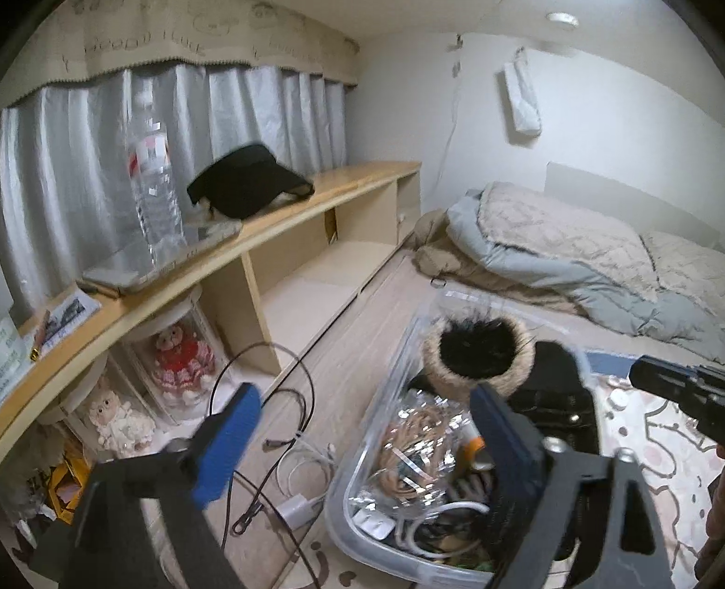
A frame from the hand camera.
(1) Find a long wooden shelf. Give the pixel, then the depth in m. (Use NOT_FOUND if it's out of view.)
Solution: <282, 217>, 0.452 meters
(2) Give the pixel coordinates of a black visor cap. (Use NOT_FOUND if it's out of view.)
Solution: <249, 185>
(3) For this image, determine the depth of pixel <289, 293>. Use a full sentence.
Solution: The distance from the camera to pixel <289, 293> comes out to 0.785 meters.
